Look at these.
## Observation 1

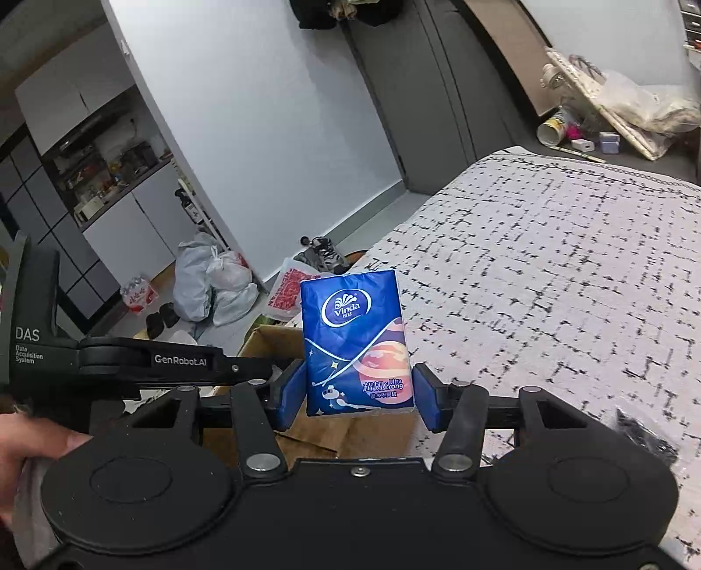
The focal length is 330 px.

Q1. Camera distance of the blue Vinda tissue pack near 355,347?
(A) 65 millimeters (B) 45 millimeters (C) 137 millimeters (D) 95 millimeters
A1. (C) 137 millimeters

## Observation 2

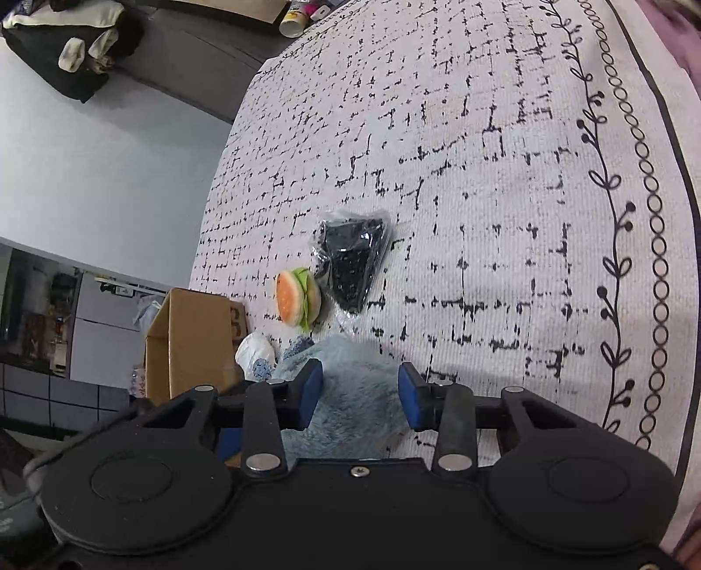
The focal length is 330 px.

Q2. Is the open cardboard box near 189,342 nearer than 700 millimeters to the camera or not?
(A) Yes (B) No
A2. (A) Yes

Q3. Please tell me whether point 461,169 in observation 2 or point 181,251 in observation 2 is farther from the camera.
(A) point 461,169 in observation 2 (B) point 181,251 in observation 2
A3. (B) point 181,251 in observation 2

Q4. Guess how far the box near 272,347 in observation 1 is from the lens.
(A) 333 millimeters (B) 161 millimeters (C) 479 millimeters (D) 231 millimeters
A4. (A) 333 millimeters

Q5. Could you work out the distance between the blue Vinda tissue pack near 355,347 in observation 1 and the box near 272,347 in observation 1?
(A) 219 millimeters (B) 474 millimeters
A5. (A) 219 millimeters

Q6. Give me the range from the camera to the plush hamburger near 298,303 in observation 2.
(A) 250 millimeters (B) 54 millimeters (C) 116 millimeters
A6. (A) 250 millimeters

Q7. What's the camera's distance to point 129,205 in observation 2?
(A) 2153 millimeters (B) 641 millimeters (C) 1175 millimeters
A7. (C) 1175 millimeters

